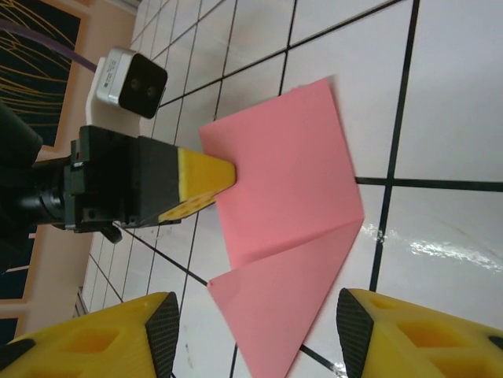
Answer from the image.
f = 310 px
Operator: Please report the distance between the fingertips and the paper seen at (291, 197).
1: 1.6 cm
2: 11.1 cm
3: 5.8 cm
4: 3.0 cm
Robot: 2
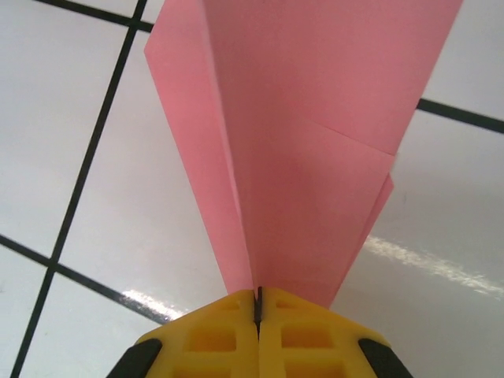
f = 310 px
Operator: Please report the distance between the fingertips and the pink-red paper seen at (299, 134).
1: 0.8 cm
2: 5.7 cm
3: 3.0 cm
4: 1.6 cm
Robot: 2
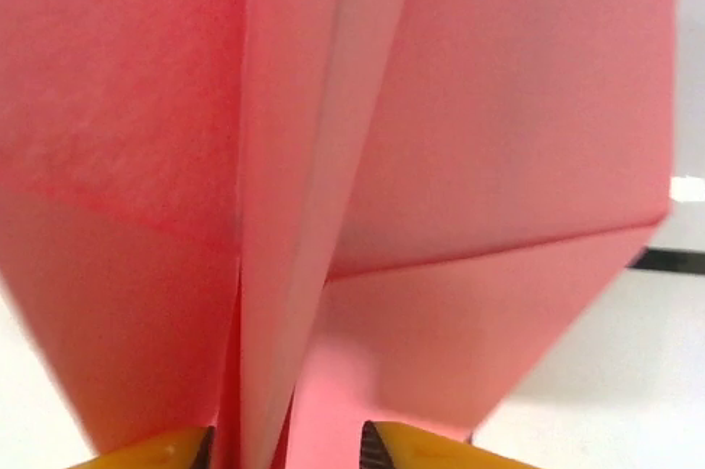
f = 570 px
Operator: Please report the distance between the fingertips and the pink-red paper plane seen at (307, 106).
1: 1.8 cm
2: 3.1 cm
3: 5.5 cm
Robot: 3
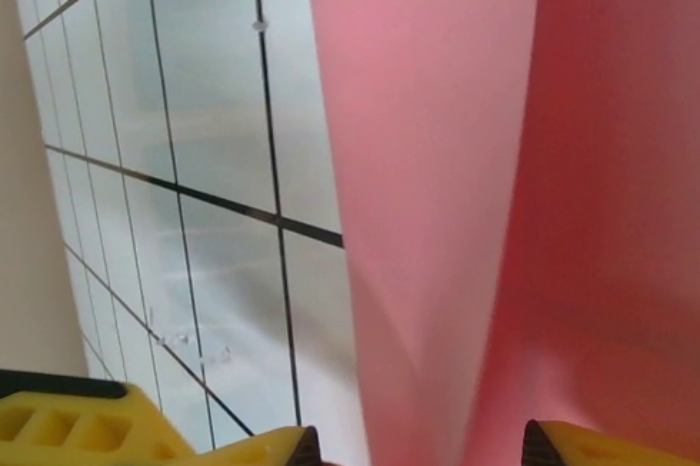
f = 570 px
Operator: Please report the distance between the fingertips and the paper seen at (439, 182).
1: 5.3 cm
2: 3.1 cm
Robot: 1
